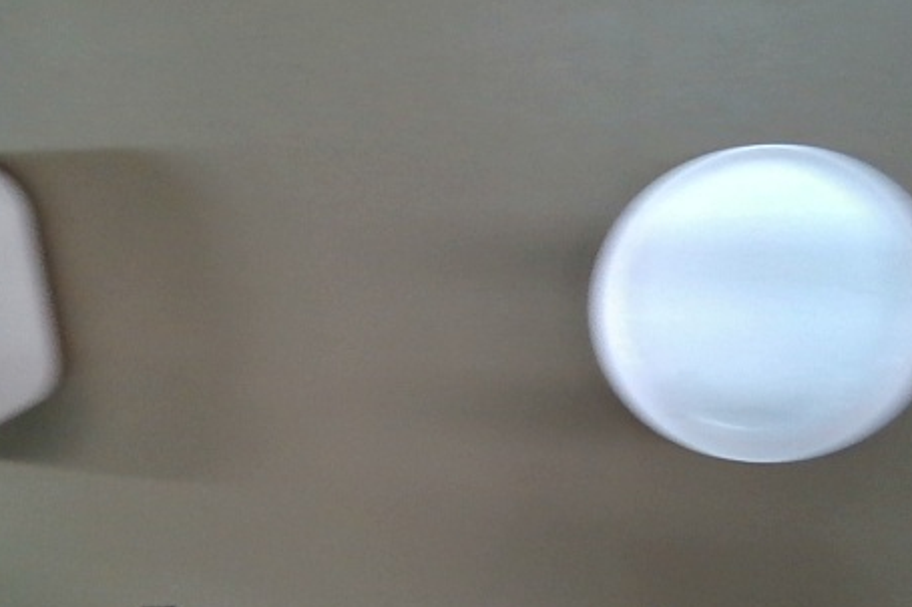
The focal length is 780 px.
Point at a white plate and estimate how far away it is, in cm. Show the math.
Location: (770, 290)
Edge pixels: (769, 145), (769, 461)
Apparent size = 461 − 145 = 316 px
True size ≈ 18.4 cm
Distance from the camera = focal length × true size ÷ apparent size = 780 × 18.4 ÷ 316 = 45.4 cm
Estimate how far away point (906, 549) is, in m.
0.468
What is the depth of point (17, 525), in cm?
68.9
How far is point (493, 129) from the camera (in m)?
0.479
